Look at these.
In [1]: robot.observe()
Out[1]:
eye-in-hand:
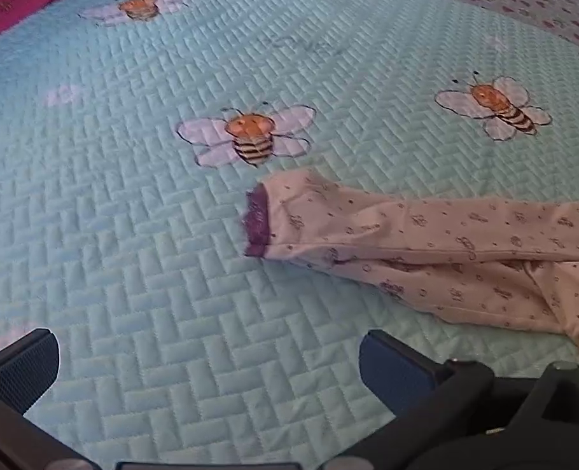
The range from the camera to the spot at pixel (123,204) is 393 millimetres.
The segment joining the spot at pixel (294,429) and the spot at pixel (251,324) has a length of 82 millimetres.
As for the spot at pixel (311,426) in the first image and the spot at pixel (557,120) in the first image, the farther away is the spot at pixel (557,120) in the first image.
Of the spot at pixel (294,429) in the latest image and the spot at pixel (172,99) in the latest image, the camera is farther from the spot at pixel (172,99) in the latest image.
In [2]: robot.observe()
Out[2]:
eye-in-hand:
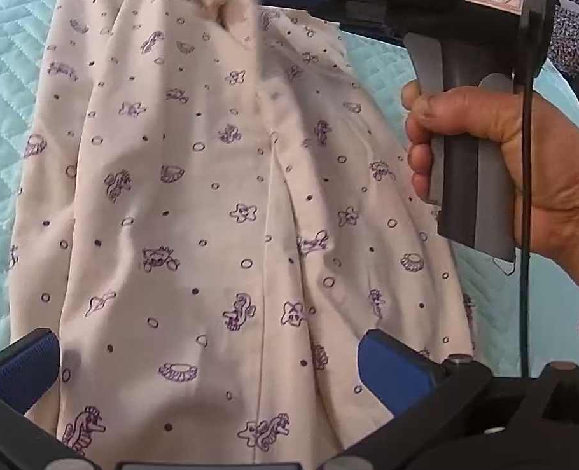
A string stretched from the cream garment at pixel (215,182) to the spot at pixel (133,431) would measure 125 millimetres.
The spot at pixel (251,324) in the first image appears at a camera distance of 327 millimetres.
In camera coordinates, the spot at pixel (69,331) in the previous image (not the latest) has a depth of 305 millimetres.
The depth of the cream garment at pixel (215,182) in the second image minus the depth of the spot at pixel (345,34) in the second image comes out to -204 millimetres.
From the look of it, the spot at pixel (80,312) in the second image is 154 millimetres from the camera.
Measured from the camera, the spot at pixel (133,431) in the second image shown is 137 millimetres away.
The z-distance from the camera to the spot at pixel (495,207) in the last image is 212 millimetres.
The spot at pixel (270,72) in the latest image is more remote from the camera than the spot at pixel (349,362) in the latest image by 87 millimetres.
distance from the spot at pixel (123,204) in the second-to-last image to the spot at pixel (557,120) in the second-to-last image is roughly 537 millimetres
